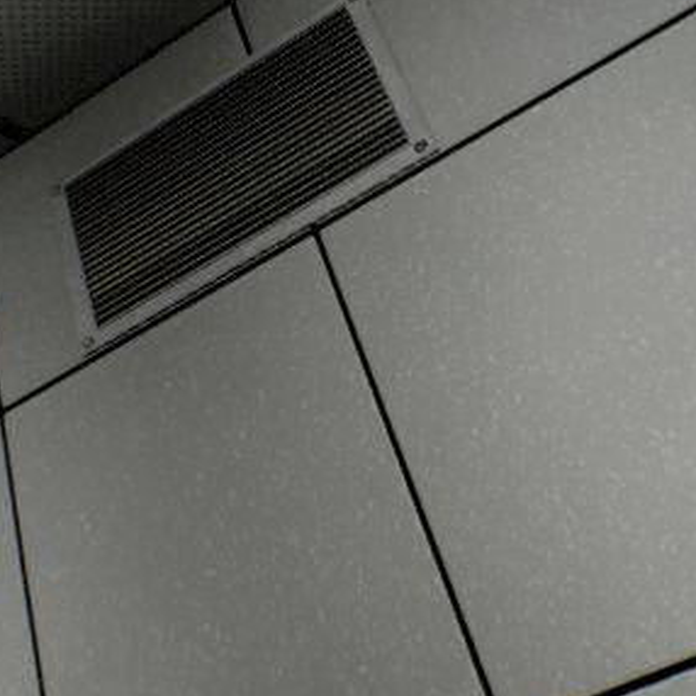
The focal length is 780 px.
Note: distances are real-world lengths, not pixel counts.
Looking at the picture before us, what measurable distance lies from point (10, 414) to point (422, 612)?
1126 mm

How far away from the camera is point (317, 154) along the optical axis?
5.57ft

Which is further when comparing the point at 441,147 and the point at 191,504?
the point at 191,504

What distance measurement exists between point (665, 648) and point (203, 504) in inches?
36.1

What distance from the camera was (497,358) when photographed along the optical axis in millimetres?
1446

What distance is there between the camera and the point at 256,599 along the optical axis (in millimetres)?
1590

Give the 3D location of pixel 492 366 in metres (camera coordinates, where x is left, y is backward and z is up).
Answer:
(-0.27, -1.45, -0.03)

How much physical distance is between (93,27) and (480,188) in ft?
3.40

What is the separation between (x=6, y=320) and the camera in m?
2.05

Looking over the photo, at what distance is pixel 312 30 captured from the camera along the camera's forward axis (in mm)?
1766

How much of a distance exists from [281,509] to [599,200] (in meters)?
0.86

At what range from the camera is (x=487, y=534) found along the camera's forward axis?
140 centimetres

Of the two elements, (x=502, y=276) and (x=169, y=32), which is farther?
(x=169, y=32)

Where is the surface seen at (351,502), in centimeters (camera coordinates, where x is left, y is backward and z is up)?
(-1, -153, -28)

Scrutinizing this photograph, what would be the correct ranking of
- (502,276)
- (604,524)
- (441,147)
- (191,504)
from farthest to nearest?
(191,504), (441,147), (502,276), (604,524)

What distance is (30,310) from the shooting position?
202 cm

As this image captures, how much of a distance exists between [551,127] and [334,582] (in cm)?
96

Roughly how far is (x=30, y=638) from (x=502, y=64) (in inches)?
62.3

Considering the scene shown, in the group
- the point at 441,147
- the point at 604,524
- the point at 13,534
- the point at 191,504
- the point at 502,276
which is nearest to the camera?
the point at 604,524

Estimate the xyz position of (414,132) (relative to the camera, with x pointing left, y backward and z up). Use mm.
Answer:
(-145, -1595, 461)

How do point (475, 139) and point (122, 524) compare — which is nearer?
point (475, 139)

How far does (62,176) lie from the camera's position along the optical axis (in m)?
2.06

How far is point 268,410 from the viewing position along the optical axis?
5.42 ft
